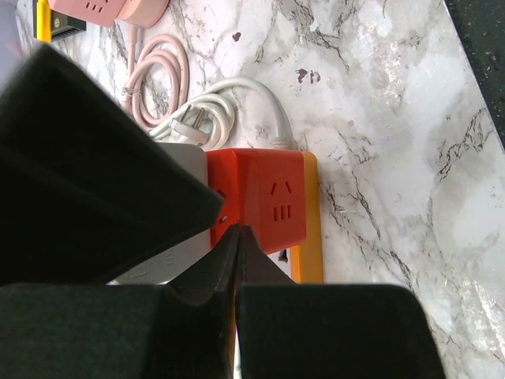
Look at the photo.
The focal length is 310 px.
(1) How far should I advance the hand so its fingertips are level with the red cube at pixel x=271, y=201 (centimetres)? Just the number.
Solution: 2.2
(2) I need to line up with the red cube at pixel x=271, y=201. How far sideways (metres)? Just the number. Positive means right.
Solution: +0.016
